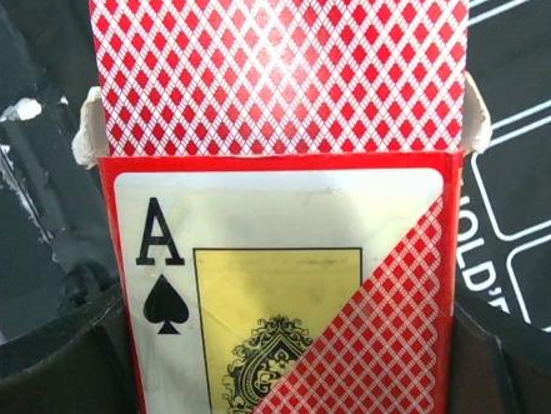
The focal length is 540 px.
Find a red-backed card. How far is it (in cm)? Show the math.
Location: (294, 370)
Opposite edges: (131, 325), (449, 323)
Size in the image = √((449 - 131)² + (325 - 323)²) = 318 px
Actual size ≈ 6.0 cm
Distance = focal length × actual size / size in the image = 540 × 6.0 / 318 = 10.2 cm
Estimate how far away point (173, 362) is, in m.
0.106
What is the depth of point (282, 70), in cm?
9.0
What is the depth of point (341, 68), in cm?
8.8
